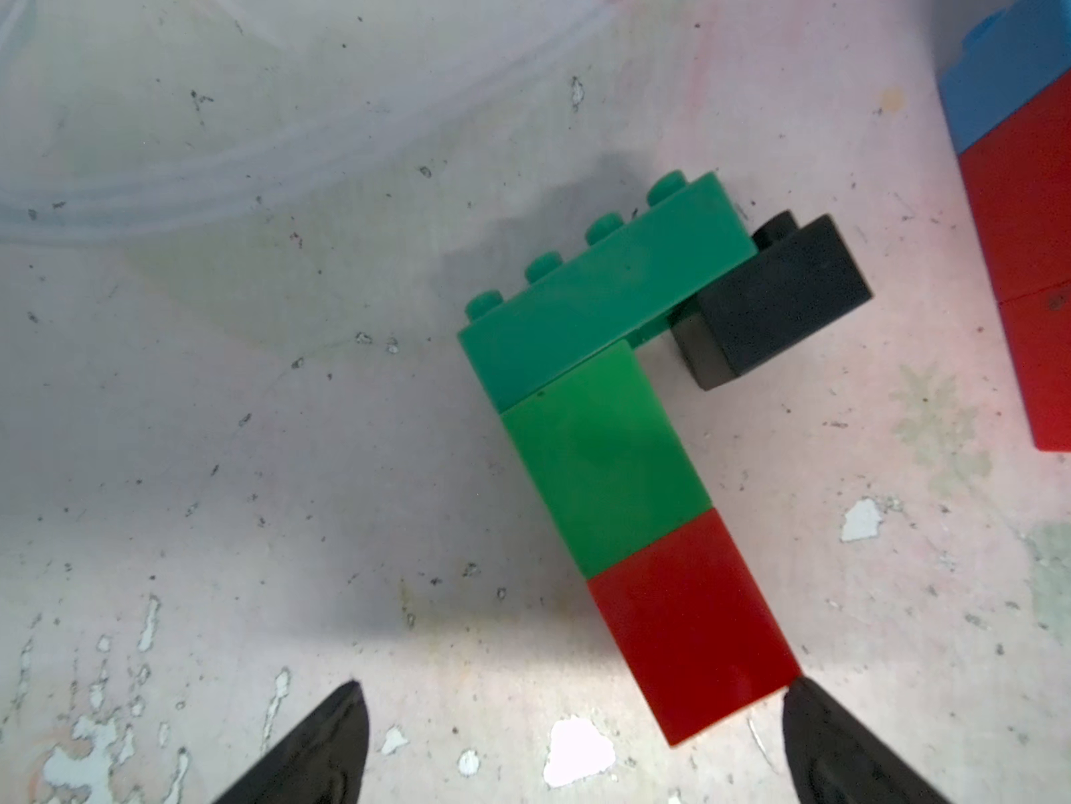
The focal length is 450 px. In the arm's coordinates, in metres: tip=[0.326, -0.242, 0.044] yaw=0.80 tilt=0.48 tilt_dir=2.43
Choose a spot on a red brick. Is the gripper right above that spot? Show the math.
Red brick: pixel (693, 619)
Where the gripper would land: (578, 623)
Offset right in the picture ~ 0.024 m
Offset up in the picture ~ 0.015 m
Picture right, in the arm's axes = (cos(yaw), sin(yaw)) = (cos(0.80), sin(0.80)) = (0.697, 0.717)
Picture up, in the arm's axes = (-sin(yaw), cos(yaw)) = (-0.717, 0.697)
Move = offset right * picture right + offset up * picture up = 0.024 * (0.697, 0.717) + 0.015 * (-0.717, 0.697) = (0.006, 0.028) m
Goal = tip + move = (0.326, -0.242) + (0.006, 0.028) = (0.332, -0.214) m
Length of the move = sqrt(0.006**2 + 0.028**2) = 0.029 m
Lined up (within 0.02 m)? 0.029 >= 0.02, so no
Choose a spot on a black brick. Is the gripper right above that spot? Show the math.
Black brick: pixel (780, 299)
Where the gripper would land: (578, 623)
Offset right in the picture ~ 0.044 m
Offset up in the picture ~ 0.076 m
Picture right, in the arm's axes = (cos(yaw), sin(yaw)) = (cos(0.80), sin(0.80)) = (0.697, 0.717)
Picture up, in the arm's axes = (-sin(yaw), cos(yaw)) = (-0.717, 0.697)
Move = offset right * picture right + offset up * picture up = 0.044 * (0.697, 0.717) + 0.076 * (-0.717, 0.697) = (-0.024, 0.085) m
Goal = tip + move = (0.326, -0.242) + (-0.024, 0.085) = (0.302, -0.157) m
Length of the move = sqrt((-0.024)**2 + 0.085**2) = 0.088 m
Lined up (within 0.02 m)? 0.088 >= 0.02, so no
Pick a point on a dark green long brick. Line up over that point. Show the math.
Dark green long brick: pixel (600, 293)
Where the gripper would land: (578, 623)
Offset right in the picture ~ 0.005 m
Offset up in the picture ~ 0.076 m
Picture right, in the arm's axes = (cos(yaw), sin(yaw)) = (cos(0.80), sin(0.80)) = (0.697, 0.717)
Picture up, in the arm's axes = (-sin(yaw), cos(yaw)) = (-0.717, 0.697)
Move = offset right * picture right + offset up * picture up = 0.005 * (0.697, 0.717) + 0.076 * (-0.717, 0.697) = (-0.051, 0.057) m
Goal = tip + move = (0.326, -0.242) + (-0.051, 0.057) = (0.275, -0.185) m
Length of the move = sqrt((-0.051)**2 + 0.057**2) = 0.076 m
Lined up to begin with (within 0.02 m)? 0.076 >= 0.02, so no
